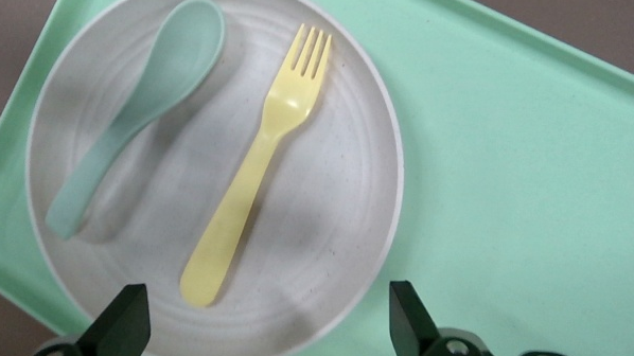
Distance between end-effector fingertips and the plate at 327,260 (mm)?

About 57 millimetres.

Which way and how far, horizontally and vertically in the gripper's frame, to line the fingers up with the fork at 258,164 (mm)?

Move the gripper 9 millimetres to the left and 43 millimetres up.

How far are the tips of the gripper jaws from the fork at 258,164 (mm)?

Looks like 71 millimetres.

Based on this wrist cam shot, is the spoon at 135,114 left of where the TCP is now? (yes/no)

Yes

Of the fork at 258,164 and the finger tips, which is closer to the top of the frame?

The fork at 258,164 is nearer the top of the frame than the finger tips.

